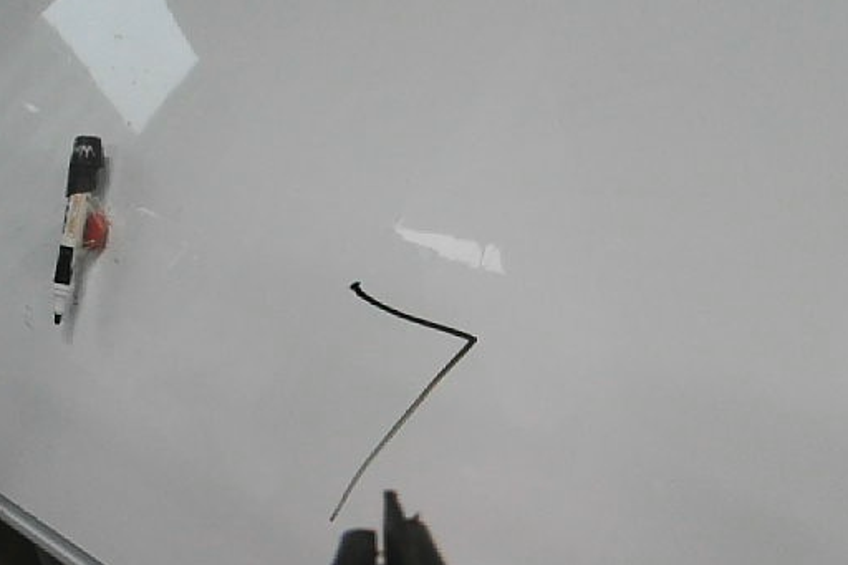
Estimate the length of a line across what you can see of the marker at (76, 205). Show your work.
Actual span ≈ 13.1 cm
Opposite edges: (54, 306), (92, 136)
Apparent span = sqrt((92 - 54)^2 + (306 - 136)^2) = 174 px
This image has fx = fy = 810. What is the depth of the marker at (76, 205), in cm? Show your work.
Distance = focal length * actual span / apparent span = 810 * 13.1 / 174 = 61.0 cm
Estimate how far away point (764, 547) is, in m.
0.355
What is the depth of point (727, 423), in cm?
36.6
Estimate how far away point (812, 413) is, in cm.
34.7
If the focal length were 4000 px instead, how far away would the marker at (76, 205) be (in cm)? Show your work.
Distance = focal length * actual span / apparent span = 4000 * 13.1 / 174 = 301.1 cm
